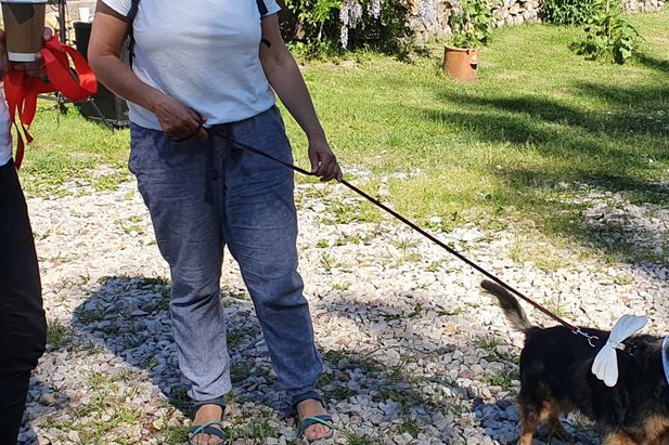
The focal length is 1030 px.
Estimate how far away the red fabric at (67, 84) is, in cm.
281.1
